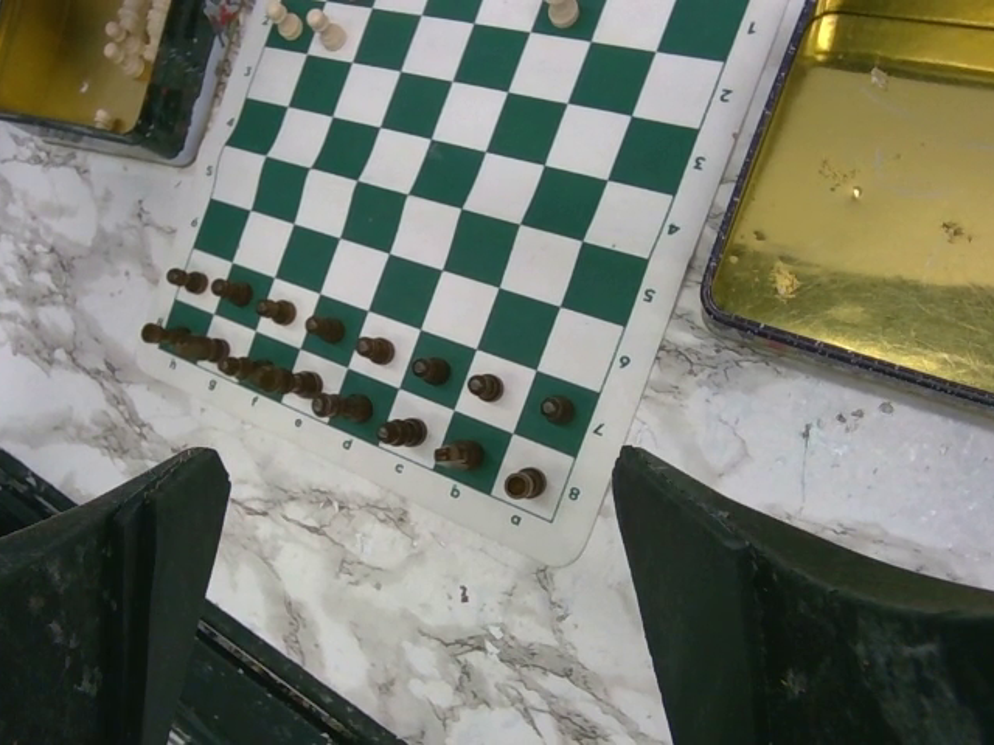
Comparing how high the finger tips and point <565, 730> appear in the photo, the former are higher.
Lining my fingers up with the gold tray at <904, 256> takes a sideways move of 221 millimeters right.
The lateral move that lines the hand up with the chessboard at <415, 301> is 9 millimeters left.
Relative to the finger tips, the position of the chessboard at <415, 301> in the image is higher.
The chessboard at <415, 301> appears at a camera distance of 402 millimeters.
